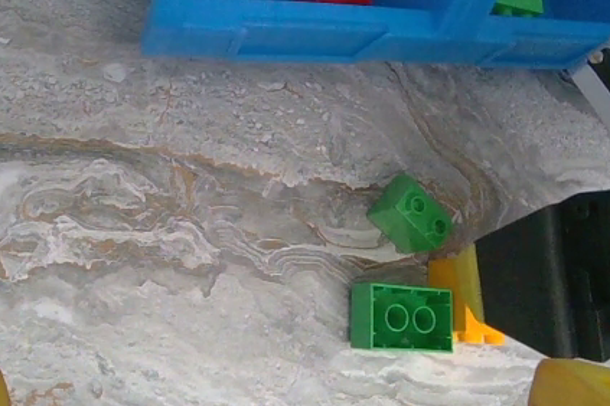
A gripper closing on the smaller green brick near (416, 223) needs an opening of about 39 mm.
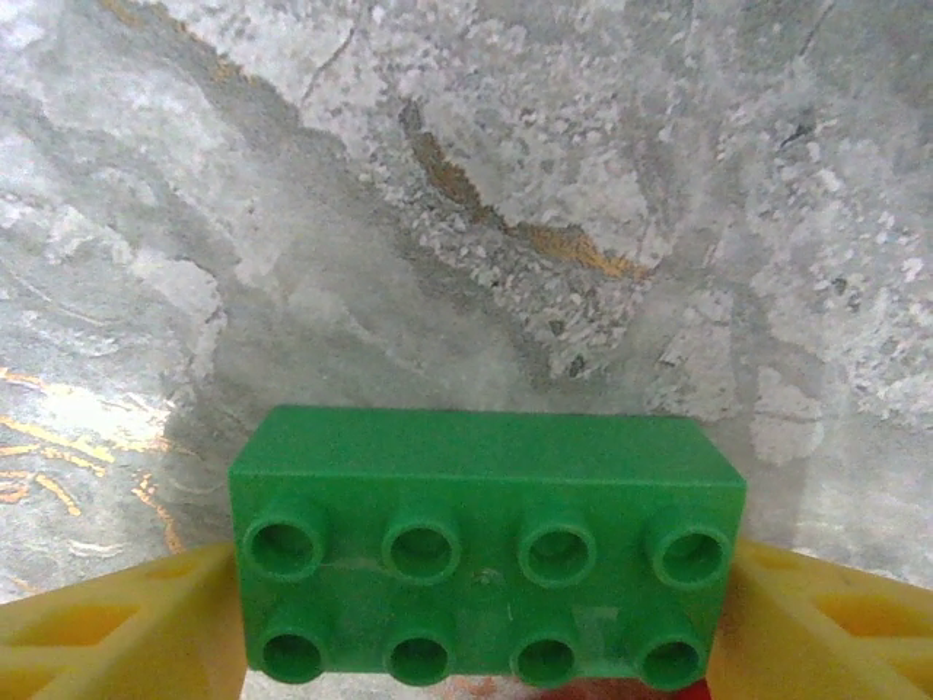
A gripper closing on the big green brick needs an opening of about 35 mm.
